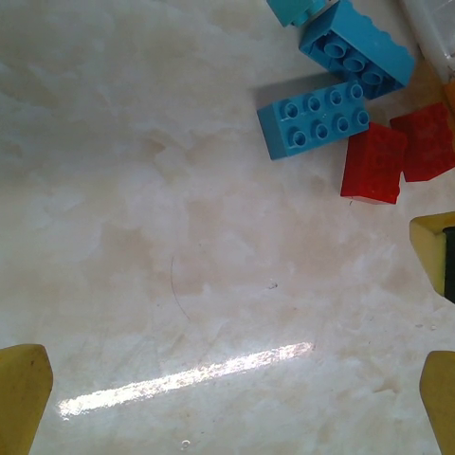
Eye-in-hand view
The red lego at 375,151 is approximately 0.036 m in width.
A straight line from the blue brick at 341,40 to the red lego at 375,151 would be 0.070 m long.
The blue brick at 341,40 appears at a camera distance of 0.213 m.
